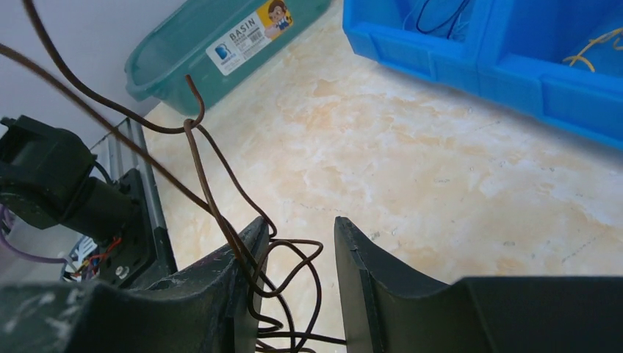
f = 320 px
Relative to the camera, the spot at pixel 521,63 sits at a depth of 18.8 cm.
The estimated depth of the spot at pixel 230,100 from the camera is 46.3 cm.
The z-distance from the camera to the spot at pixel 437,169 is 24.1 cm.
Of the spot at pixel 40,112 and the spot at pixel 411,121, the lower depth value goes to the spot at pixel 411,121.
The distance separating the spot at pixel 521,63 and the spot at pixel 328,123 is roughly 17.9 cm.
